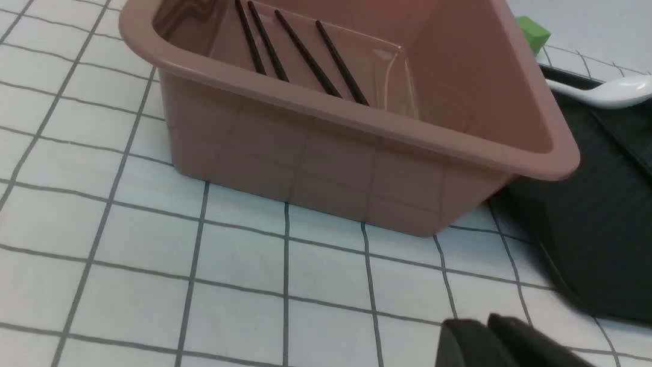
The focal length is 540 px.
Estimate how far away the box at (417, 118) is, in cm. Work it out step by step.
Physical size: about 20.7 cm
Edges: (166, 118), (563, 118)
Size in the image = 563 - 166 = 397 px
Distance from the camera = focal length * physical size / size in the image = 540 * 20.7 / 397 = 28.2 cm
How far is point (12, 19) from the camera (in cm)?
37.6
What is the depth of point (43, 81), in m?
0.338
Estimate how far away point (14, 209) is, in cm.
26.6
